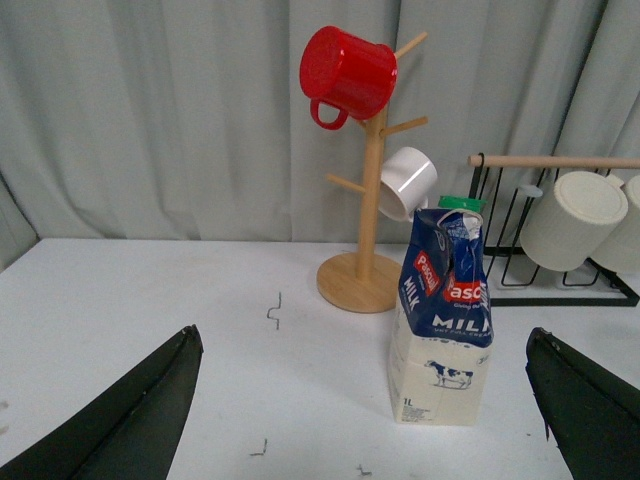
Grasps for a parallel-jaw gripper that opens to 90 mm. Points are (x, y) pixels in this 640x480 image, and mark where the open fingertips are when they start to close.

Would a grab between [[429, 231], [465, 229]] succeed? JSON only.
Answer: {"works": false, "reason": "too_narrow"}

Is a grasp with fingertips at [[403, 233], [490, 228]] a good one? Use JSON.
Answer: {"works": true}

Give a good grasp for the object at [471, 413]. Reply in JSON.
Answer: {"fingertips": [[397, 235], [502, 257]]}

